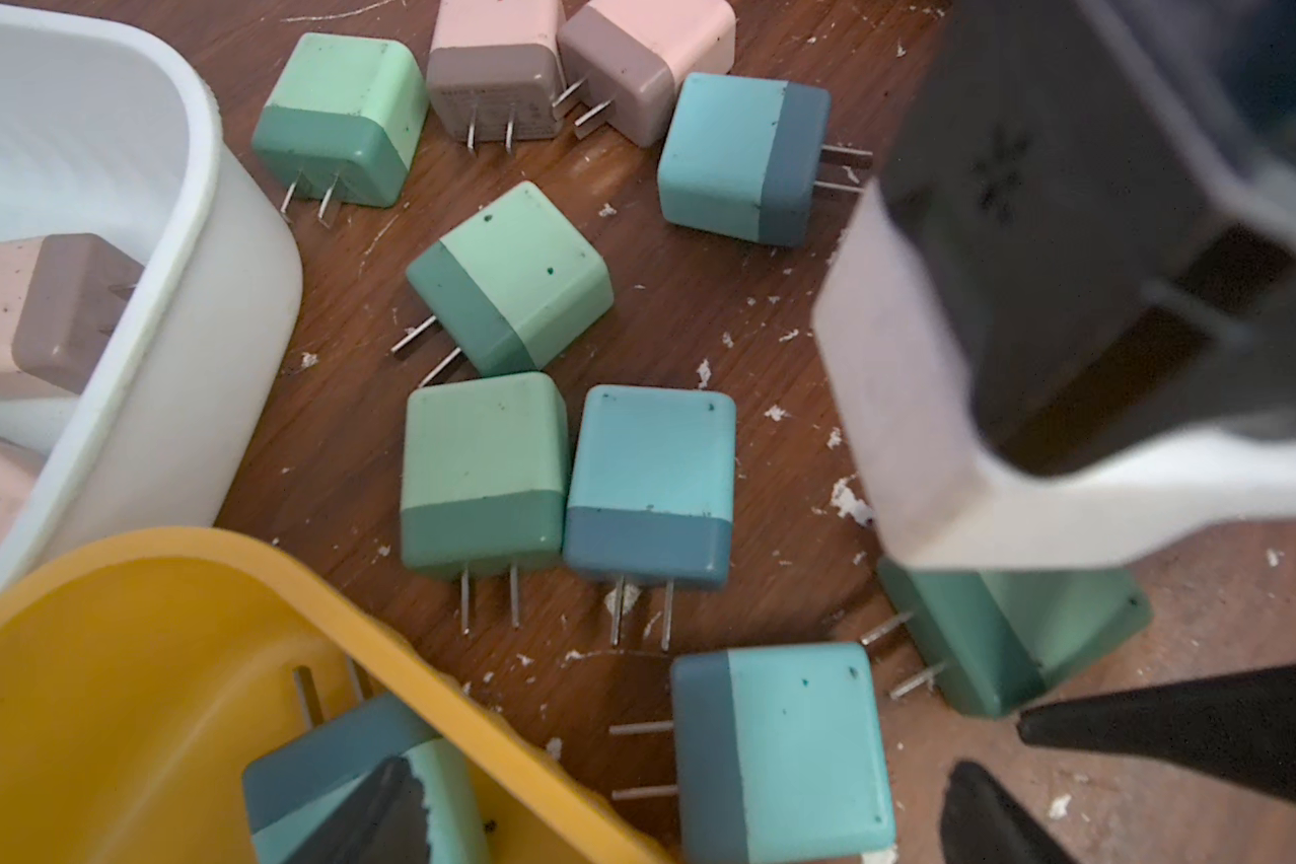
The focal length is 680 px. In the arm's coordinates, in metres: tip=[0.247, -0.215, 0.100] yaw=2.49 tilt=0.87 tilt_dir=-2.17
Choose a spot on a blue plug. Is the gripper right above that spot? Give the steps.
Blue plug: pixel (793, 753)
Going straight down, the gripper lands at: (686, 748)
Error right in the image ≈ 0.022 m
Error up in the image ≈ -0.001 m
Image right, in the arm's axes = (cos(yaw), sin(yaw)) = (cos(2.49), sin(2.49)) = (-0.795, 0.606)
Image up, in the arm's axes = (-sin(yaw), cos(yaw)) = (-0.606, -0.795)
Move = error right × image right + error up × image up = 0.022 × (-0.795, 0.606) + (-0.001) × (-0.606, -0.795) = (-0.017, 0.014) m
Target = tip + move = (0.247, -0.215) + (-0.017, 0.014) = (0.230, -0.201) m
Length of the move = √((-0.017)² + 0.014²) = 0.022 m
Lined up (within 0.02 m)? 0.022 ≥ 0.02, so no
